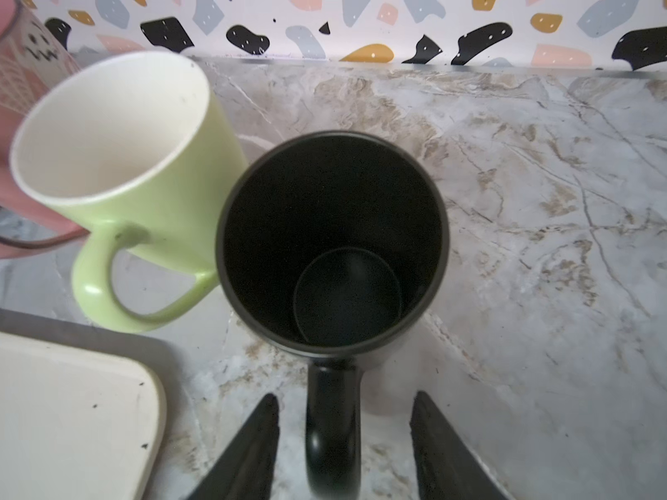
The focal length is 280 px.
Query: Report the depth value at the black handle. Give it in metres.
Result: 0.086
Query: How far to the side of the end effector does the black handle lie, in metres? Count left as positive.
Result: 0.003
